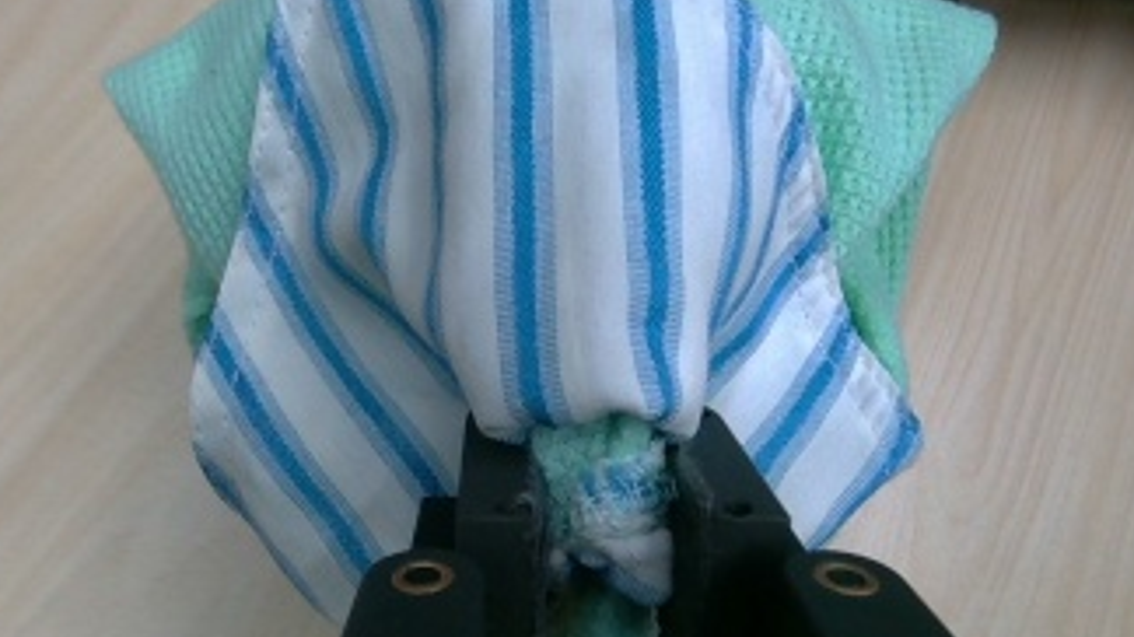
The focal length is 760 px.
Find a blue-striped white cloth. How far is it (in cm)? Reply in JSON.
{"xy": [533, 257], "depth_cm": 8.2}
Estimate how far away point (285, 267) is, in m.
0.099
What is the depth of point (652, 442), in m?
0.089
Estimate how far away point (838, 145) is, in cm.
9.7
